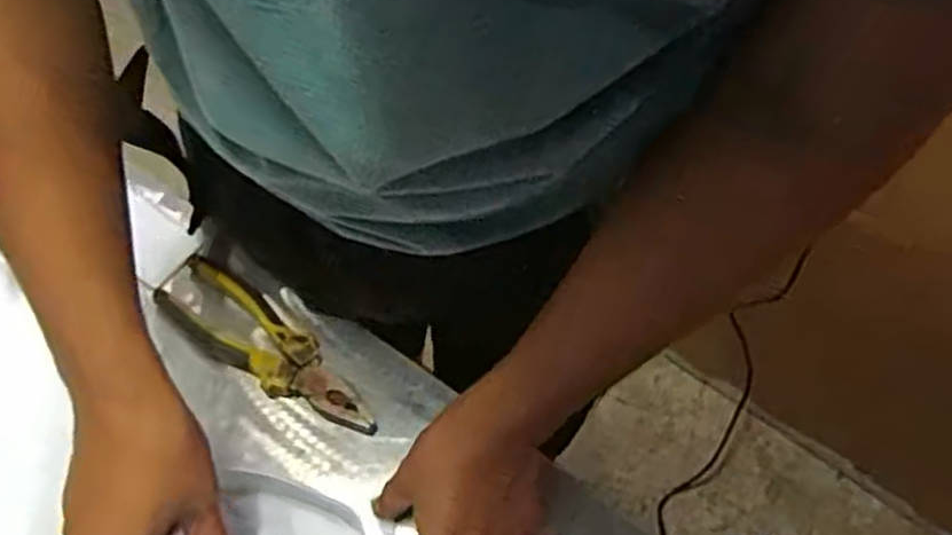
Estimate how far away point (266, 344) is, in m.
0.616
